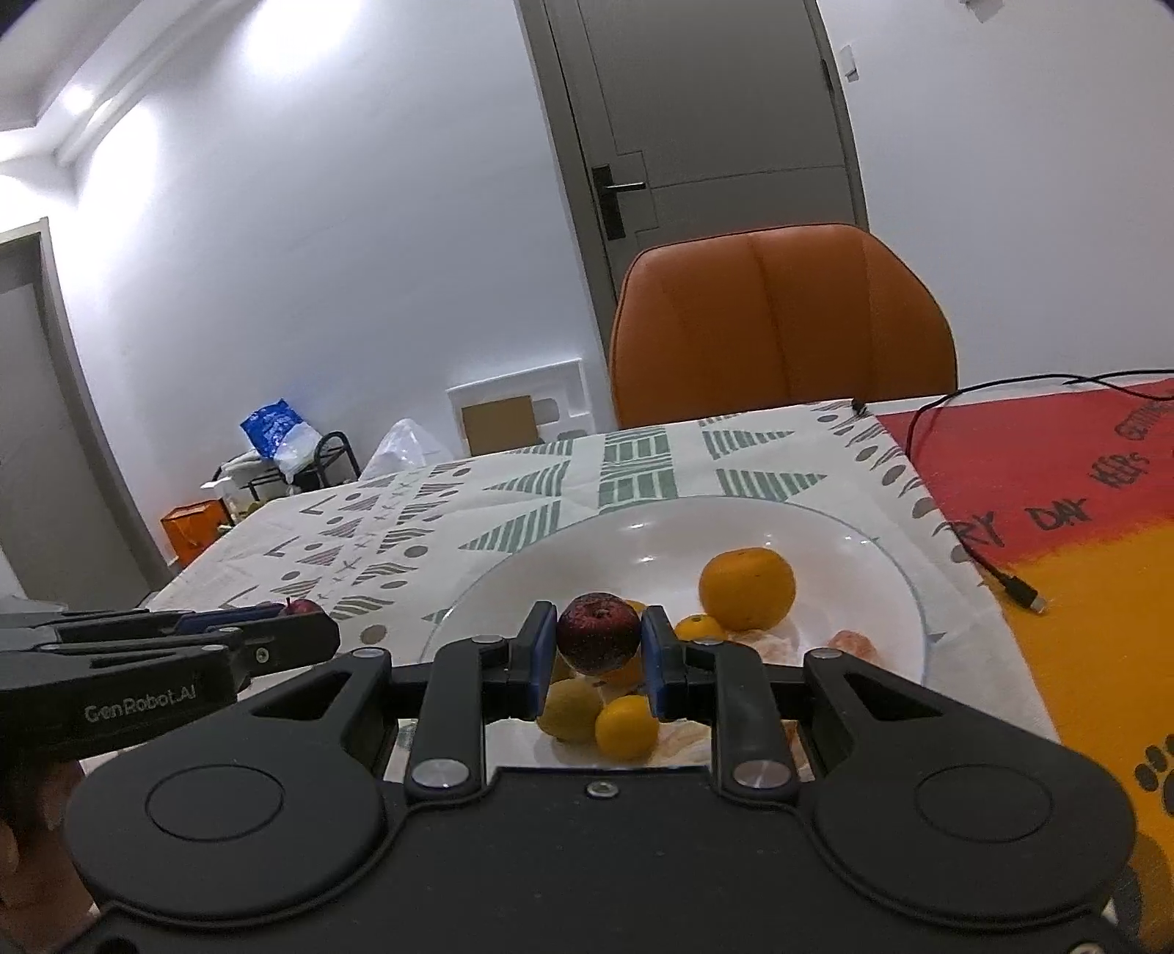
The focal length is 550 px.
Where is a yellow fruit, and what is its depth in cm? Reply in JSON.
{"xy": [743, 588], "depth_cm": 22.3}
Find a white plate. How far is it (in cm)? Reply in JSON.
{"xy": [650, 551], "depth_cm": 28.4}
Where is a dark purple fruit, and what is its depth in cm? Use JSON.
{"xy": [596, 634], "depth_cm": 12.2}
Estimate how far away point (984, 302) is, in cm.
90.8
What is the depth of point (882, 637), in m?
0.183
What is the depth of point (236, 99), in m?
1.315
